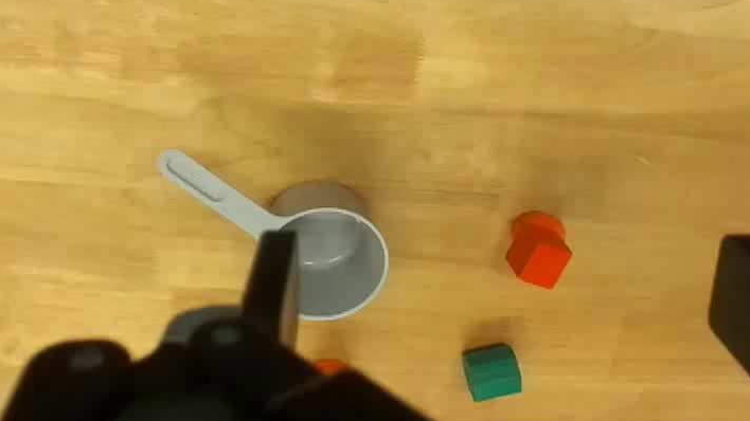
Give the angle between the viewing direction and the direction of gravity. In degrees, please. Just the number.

29

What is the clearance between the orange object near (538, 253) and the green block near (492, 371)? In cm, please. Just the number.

9

